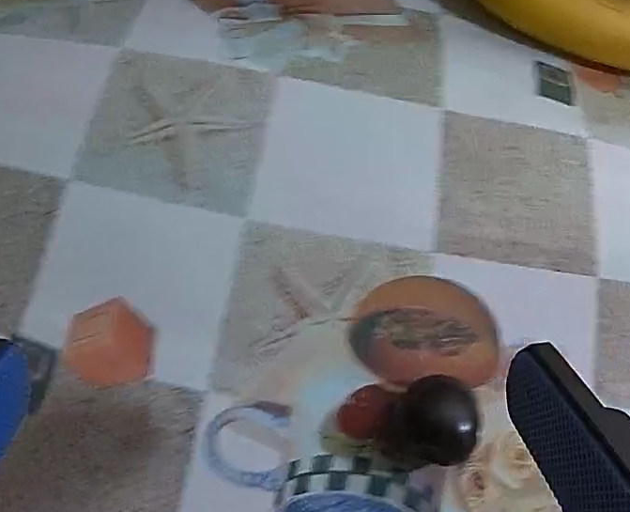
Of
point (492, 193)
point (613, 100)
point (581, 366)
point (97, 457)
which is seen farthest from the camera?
point (613, 100)

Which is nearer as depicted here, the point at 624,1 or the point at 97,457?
the point at 97,457

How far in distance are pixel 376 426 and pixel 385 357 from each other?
0.02 m

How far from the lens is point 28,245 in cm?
18.5

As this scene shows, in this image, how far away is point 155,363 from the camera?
178mm

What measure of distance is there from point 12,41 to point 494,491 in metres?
0.26

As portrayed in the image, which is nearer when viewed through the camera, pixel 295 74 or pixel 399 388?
pixel 399 388

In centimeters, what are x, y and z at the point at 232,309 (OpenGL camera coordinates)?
(-2.7, -1.8, -18.7)

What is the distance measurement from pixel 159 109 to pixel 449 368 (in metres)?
0.14

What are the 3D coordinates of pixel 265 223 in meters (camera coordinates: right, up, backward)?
(-0.017, 0.011, -0.198)

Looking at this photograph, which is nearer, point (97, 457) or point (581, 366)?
point (97, 457)

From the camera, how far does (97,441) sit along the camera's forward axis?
0.546 ft

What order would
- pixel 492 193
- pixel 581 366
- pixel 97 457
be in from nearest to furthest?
pixel 97 457 → pixel 581 366 → pixel 492 193

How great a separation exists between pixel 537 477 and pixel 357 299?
0.09 meters

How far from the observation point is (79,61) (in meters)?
0.21

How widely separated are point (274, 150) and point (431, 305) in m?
0.08

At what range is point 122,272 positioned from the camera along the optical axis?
18.7cm

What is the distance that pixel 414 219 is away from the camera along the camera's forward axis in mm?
204

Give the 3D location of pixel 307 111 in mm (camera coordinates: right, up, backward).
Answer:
(-3, 55, -215)

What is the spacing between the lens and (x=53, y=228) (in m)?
0.19

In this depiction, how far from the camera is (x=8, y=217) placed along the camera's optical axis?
0.19 metres

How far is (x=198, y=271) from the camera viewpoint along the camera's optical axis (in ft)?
0.62

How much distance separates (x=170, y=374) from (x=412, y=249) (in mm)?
92
